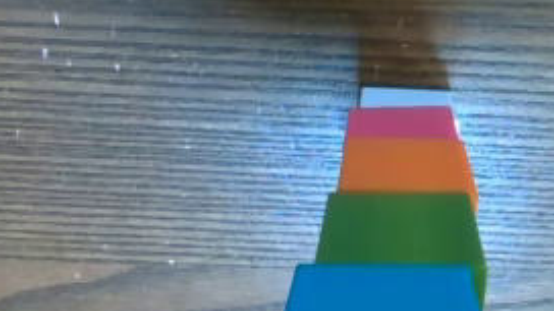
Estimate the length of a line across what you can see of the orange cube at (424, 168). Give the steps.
Physical size ≈ 2.6 cm
Opposite edges: (343, 160), (471, 173)
Size in pixels = √((471 − 343)² + (173 − 160)²) = 129 px
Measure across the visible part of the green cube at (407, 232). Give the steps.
Physical size ≈ 2.7 cm
Opposite edges: (327, 212), (481, 251)
Size in pixels = √((481 − 327)² + (251 − 212)²) = 159 px
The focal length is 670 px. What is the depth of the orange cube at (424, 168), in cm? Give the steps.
Depth = focal length × physical size ÷ size in pixels = 670 × 2.6 ÷ 129 = 13.5 cm
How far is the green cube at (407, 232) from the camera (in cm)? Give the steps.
Depth = focal length × physical size ÷ size in pixels = 670 × 2.7 ÷ 159 = 11.4 cm
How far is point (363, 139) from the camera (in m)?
0.143
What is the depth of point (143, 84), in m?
0.191
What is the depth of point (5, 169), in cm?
20.3
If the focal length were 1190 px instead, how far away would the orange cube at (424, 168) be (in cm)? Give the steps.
Depth = focal length × physical size ÷ size in pixels = 1190 × 2.6 ÷ 129 = 24.0 cm
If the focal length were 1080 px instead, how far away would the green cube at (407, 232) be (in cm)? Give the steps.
Depth = focal length × physical size ÷ size in pixels = 1080 × 2.7 ÷ 159 = 18.3 cm
